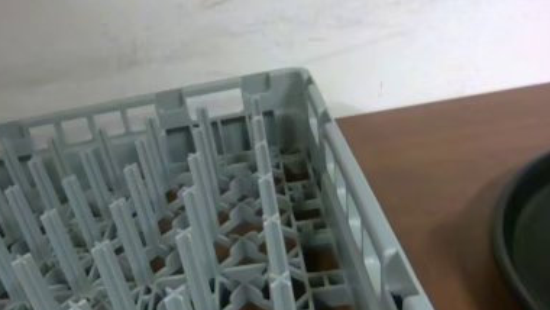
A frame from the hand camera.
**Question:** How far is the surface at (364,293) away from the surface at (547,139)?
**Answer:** 0.326m

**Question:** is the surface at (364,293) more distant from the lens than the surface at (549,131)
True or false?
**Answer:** False

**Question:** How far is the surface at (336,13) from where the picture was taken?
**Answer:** 0.576m

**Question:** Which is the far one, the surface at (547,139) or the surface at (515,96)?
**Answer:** The surface at (515,96)

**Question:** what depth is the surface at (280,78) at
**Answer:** 0.508m

